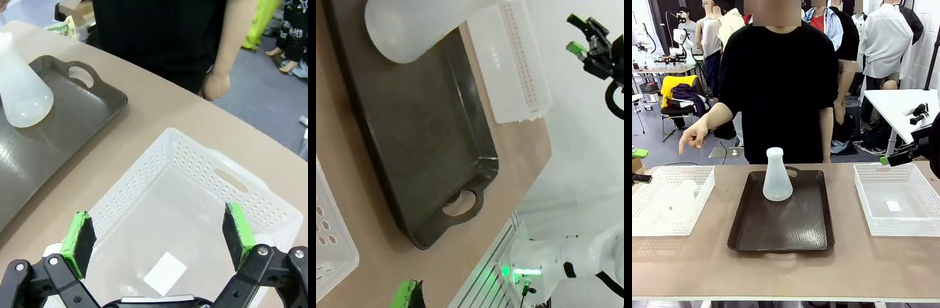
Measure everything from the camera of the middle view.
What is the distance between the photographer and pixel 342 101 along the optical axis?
0.389m

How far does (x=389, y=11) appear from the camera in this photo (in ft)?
1.354

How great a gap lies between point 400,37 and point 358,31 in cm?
5.4

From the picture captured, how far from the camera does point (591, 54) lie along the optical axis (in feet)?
2.284

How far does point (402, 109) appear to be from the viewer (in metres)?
0.479

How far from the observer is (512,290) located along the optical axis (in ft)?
3.193

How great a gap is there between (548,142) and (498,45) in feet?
1.442

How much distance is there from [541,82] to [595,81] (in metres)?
0.839

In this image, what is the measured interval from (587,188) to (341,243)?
164.6 centimetres

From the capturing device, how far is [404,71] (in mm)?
496

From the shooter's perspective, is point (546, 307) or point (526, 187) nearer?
point (526, 187)

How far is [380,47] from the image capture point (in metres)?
0.434

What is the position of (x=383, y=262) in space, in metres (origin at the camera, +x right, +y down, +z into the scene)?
(-0.097, 0.118, 0.394)

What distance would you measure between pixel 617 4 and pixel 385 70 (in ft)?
4.436

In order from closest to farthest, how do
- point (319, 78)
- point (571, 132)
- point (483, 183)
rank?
1. point (319, 78)
2. point (483, 183)
3. point (571, 132)

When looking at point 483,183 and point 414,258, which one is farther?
point 483,183

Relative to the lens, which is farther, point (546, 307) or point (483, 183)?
point (546, 307)

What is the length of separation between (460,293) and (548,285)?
32.7 centimetres

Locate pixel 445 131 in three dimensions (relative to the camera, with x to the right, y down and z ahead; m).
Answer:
(-0.037, -0.034, 0.560)

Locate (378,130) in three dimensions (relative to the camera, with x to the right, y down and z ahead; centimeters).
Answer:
(-10.8, -2.8, 42.8)

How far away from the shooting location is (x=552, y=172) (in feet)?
5.917

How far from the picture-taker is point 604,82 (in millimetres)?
1586

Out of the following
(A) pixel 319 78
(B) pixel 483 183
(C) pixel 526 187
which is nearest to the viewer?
(A) pixel 319 78
